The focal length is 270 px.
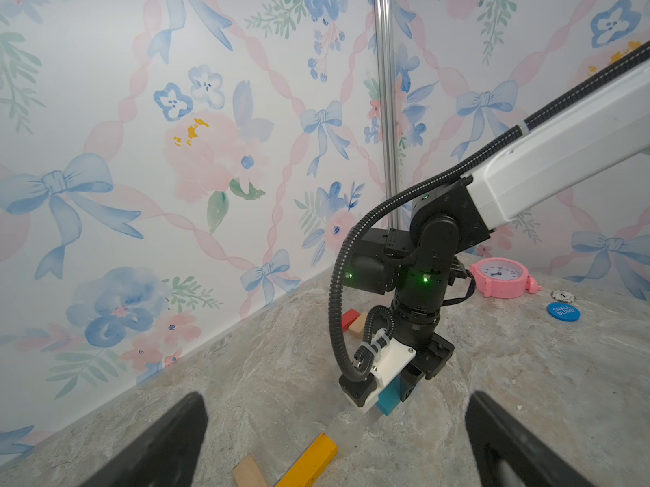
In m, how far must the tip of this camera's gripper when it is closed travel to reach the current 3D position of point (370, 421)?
0.374

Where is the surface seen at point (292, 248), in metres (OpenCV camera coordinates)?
(-0.088, 0.014, 0.762)

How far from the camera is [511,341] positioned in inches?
18.77

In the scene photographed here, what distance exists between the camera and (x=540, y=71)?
1.801 feet

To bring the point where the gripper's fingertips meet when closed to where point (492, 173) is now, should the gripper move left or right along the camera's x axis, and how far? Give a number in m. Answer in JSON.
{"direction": "right", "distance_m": 0.141}

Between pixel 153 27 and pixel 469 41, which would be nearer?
pixel 153 27

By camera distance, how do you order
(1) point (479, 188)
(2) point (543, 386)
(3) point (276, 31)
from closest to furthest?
(1) point (479, 188)
(2) point (543, 386)
(3) point (276, 31)

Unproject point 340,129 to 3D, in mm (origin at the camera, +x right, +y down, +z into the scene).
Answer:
(47, -308, 793)

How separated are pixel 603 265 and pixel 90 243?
1034mm

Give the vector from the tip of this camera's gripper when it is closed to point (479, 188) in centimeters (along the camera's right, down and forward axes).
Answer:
(13.2, -9.8, 14.2)

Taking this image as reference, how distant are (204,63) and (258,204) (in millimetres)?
283

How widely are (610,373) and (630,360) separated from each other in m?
0.049

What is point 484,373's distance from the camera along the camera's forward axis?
434 mm

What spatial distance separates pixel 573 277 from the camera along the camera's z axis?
623 millimetres

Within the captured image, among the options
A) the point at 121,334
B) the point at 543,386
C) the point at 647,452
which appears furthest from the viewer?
the point at 121,334

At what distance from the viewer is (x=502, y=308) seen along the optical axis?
0.551 m

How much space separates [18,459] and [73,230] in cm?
36.3

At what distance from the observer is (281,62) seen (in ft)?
2.123

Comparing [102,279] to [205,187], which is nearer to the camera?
[102,279]

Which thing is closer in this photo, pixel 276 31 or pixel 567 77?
pixel 567 77

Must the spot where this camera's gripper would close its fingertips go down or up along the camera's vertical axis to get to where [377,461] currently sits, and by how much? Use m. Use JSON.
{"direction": "down", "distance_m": 0.220}

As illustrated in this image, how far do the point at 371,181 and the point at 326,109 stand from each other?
272 millimetres

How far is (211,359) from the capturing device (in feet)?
1.897

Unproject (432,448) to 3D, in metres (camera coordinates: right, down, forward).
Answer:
(0.144, 0.258, 0.355)

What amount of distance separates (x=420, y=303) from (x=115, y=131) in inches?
22.10

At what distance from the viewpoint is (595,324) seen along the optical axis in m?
0.473

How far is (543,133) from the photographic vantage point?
217 mm
